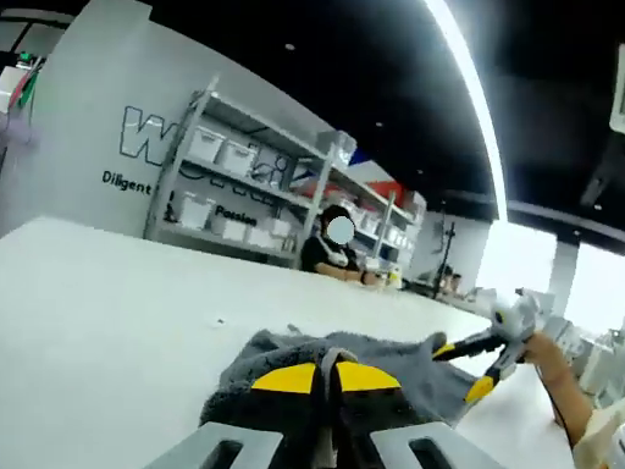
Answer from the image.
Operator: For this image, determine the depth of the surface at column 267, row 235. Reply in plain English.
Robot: The camera sees the surface at column 267, row 235 at a depth of 2.58 meters.
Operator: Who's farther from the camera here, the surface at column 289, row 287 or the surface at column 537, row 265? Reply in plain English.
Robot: Comparing the surface at column 537, row 265 and the surface at column 289, row 287, the more distant object is the surface at column 537, row 265.
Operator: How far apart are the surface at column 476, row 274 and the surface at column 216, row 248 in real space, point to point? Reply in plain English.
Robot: The estimated distance from the surface at column 216, row 248 to the surface at column 476, row 274 is 5.96 meters.
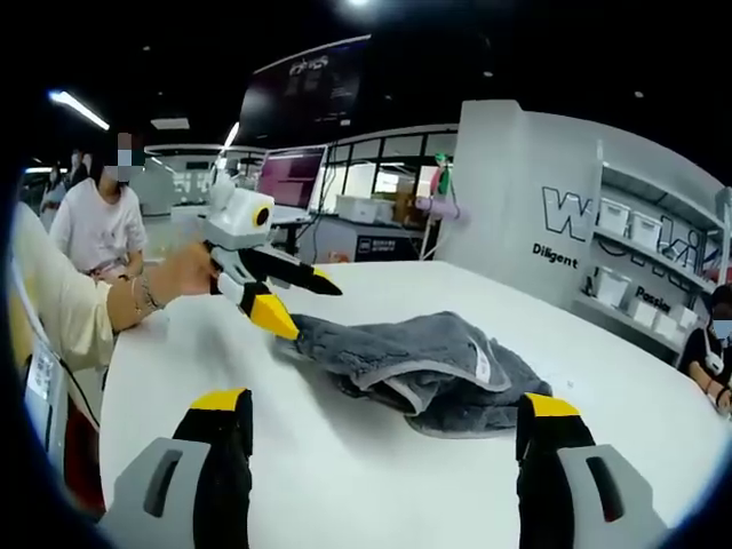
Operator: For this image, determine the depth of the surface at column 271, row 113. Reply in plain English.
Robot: The camera sees the surface at column 271, row 113 at a depth of 0.66 meters.
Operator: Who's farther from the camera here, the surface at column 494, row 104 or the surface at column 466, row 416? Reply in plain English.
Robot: Comparing the surface at column 466, row 416 and the surface at column 494, row 104, the more distant object is the surface at column 494, row 104.
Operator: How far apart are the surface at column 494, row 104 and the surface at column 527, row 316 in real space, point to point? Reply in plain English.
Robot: The estimated distance from the surface at column 527, row 316 to the surface at column 494, row 104 is 2.82 meters.
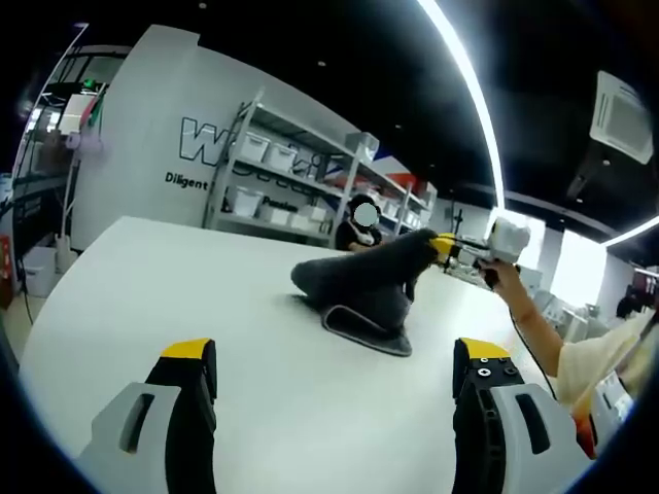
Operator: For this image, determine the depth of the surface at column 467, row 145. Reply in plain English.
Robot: The camera sees the surface at column 467, row 145 at a depth of 3.09 meters.
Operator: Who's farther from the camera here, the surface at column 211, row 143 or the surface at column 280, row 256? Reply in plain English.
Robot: Comparing the surface at column 280, row 256 and the surface at column 211, row 143, the more distant object is the surface at column 211, row 143.
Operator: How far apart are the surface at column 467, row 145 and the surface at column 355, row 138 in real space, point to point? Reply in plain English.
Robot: The estimated distance from the surface at column 355, row 138 to the surface at column 467, row 145 is 2.12 meters.
